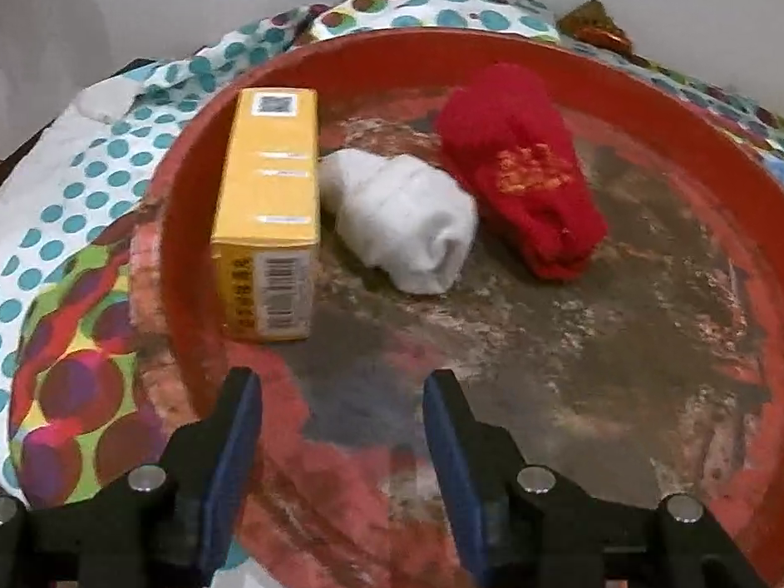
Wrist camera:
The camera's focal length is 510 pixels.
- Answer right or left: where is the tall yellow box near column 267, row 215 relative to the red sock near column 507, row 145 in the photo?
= left
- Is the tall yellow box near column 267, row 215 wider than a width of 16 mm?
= yep
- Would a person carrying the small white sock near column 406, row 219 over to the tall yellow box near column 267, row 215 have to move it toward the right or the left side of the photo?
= left
